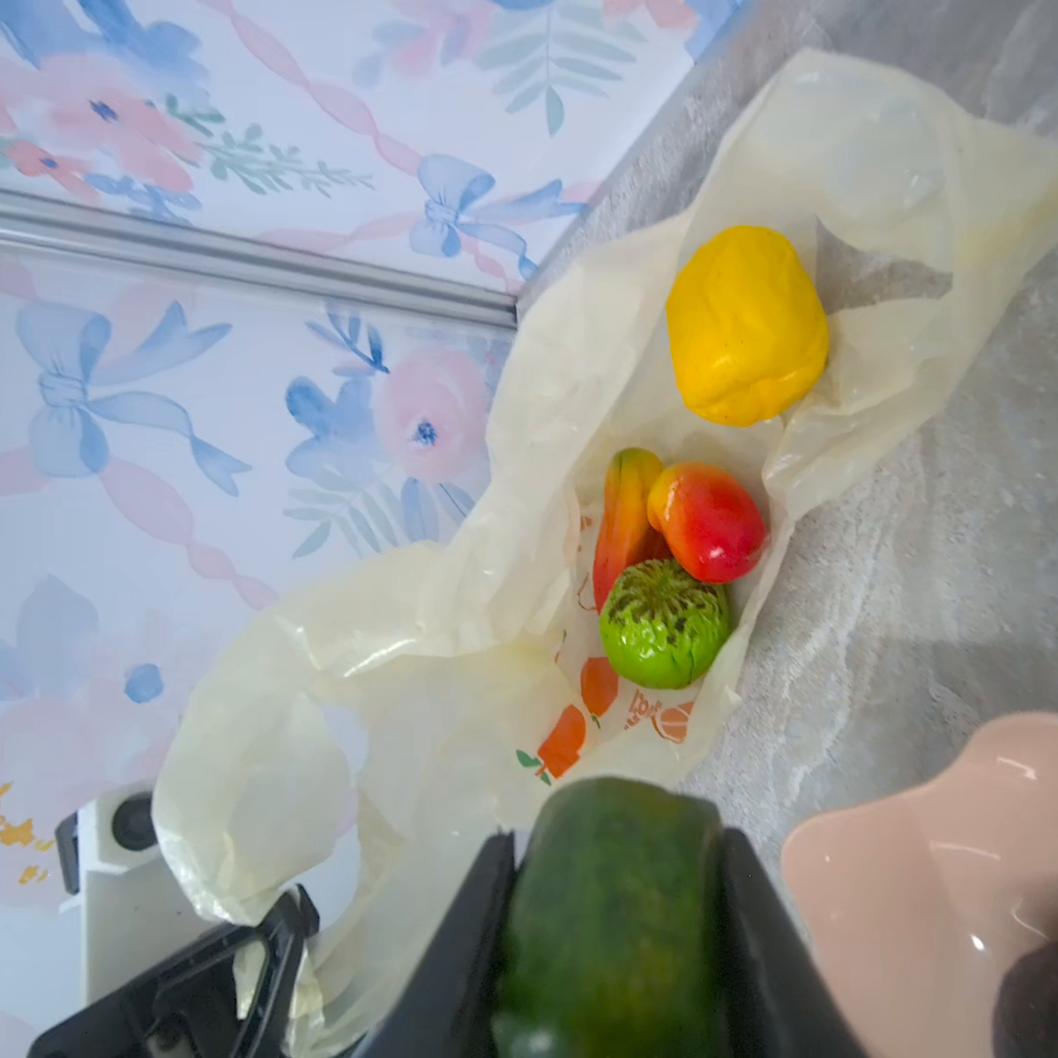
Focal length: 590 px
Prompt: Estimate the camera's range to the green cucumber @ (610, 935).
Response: Approximately 7.3 centimetres.

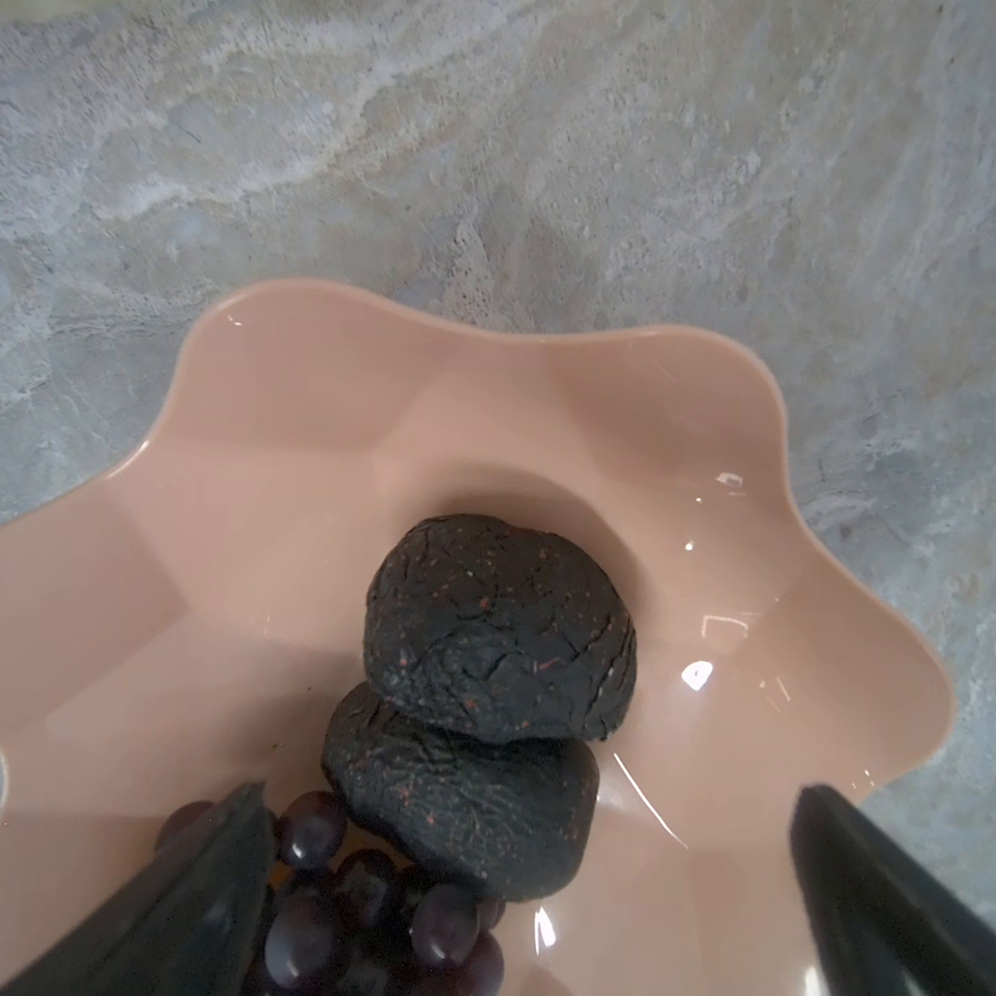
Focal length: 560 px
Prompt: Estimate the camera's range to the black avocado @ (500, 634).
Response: Approximately 13.5 centimetres.

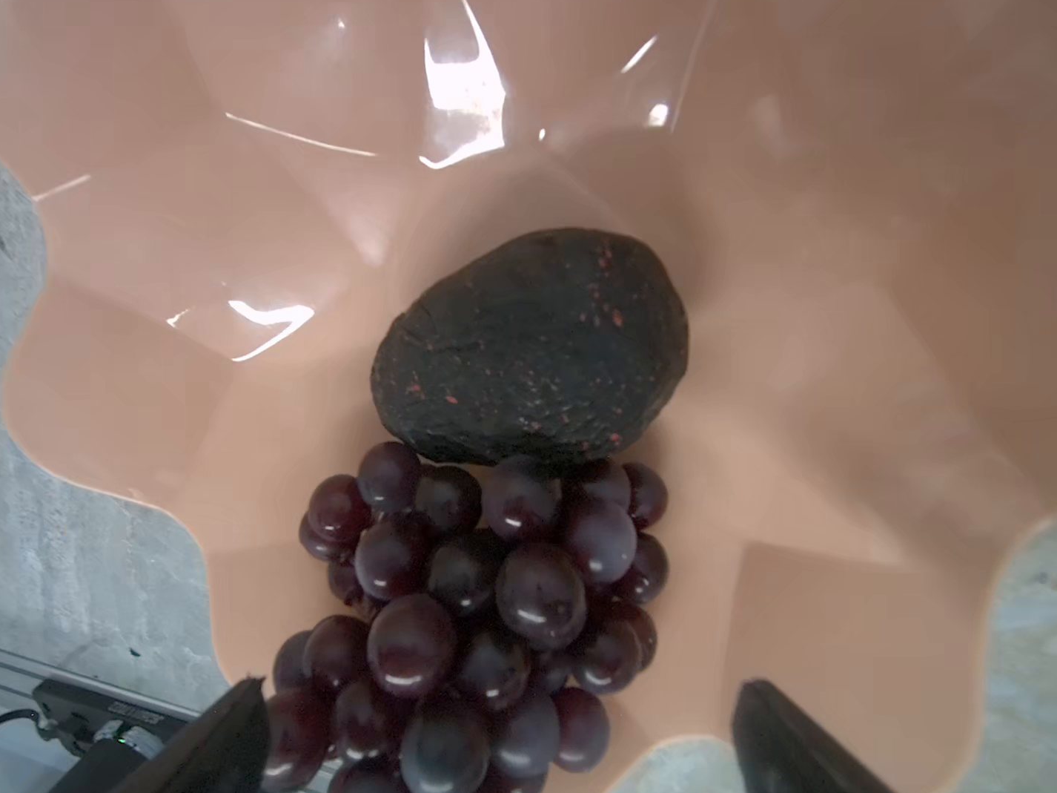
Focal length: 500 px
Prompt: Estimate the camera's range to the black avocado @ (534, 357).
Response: Approximately 10.9 centimetres.

